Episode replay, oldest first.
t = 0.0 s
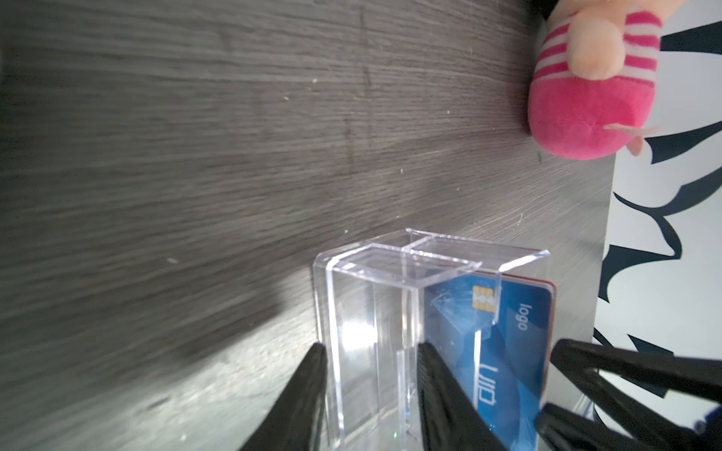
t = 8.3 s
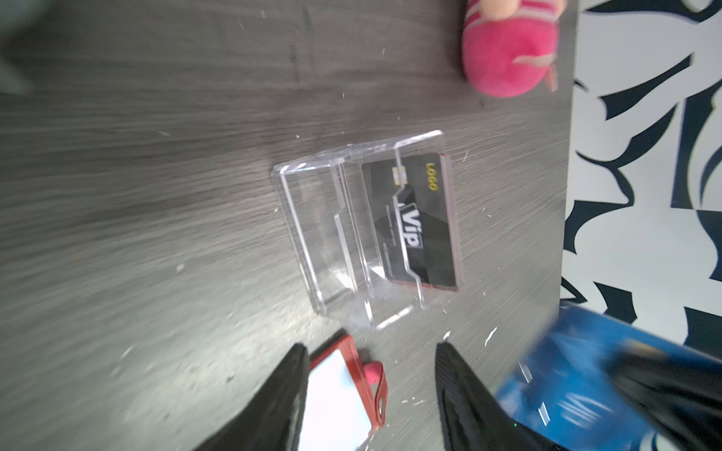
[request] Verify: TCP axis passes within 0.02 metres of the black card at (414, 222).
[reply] No.
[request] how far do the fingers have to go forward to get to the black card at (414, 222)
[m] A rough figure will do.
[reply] 0.08 metres.
